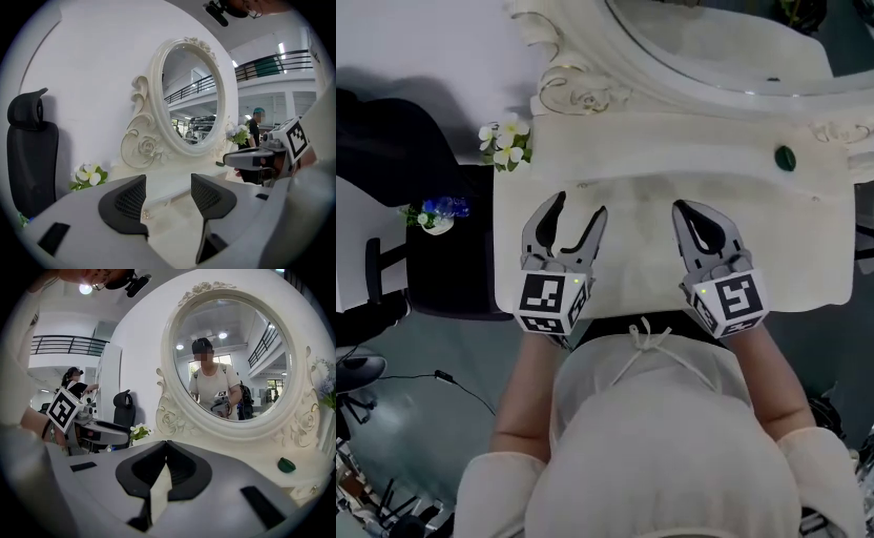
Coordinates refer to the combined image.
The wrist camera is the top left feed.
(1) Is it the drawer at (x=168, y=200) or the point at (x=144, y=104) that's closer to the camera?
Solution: The drawer at (x=168, y=200).
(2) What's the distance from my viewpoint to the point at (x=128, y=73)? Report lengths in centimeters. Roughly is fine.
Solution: 27 centimeters.
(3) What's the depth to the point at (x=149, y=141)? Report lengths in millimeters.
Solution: 251 millimeters.
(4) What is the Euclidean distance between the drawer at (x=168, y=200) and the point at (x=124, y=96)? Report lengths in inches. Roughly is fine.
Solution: 15 inches.
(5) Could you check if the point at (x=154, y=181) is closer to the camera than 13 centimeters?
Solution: No.
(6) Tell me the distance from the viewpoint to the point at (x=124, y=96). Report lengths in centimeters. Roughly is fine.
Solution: 29 centimeters.
